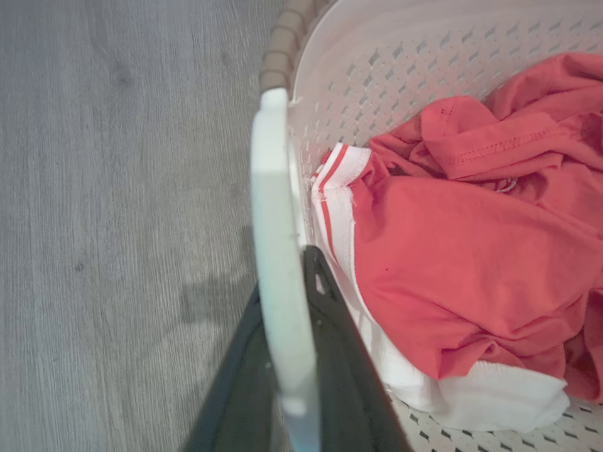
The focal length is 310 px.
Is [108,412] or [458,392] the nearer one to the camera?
[458,392]

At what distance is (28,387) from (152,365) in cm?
15.1

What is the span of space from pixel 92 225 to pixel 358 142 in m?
0.35

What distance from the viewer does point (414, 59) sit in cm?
15.2

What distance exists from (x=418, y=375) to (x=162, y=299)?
0.31 m

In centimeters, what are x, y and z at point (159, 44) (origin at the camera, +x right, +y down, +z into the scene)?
(-19.6, -25.1, 41.6)

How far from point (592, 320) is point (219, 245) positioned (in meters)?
0.35

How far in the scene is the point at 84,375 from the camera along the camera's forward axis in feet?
1.20

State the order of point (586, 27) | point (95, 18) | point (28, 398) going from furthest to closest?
1. point (95, 18)
2. point (28, 398)
3. point (586, 27)

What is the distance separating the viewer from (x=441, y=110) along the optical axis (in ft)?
0.59

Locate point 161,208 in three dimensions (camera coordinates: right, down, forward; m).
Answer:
(-0.176, -0.023, 0.389)

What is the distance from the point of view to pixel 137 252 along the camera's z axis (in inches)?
15.03

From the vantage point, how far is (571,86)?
0.17 meters

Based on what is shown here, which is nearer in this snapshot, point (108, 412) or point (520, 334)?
point (520, 334)

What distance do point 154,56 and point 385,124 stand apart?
377 mm

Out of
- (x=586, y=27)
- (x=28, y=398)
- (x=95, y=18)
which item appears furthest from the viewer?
(x=95, y=18)

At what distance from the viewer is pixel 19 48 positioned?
404 mm

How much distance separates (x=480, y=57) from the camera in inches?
6.29

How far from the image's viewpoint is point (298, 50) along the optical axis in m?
0.10

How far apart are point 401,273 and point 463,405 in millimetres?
81

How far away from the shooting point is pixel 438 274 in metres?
0.17

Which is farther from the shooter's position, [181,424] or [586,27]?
[181,424]

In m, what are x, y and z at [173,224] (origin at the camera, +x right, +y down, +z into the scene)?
(-0.161, -0.002, 0.388)
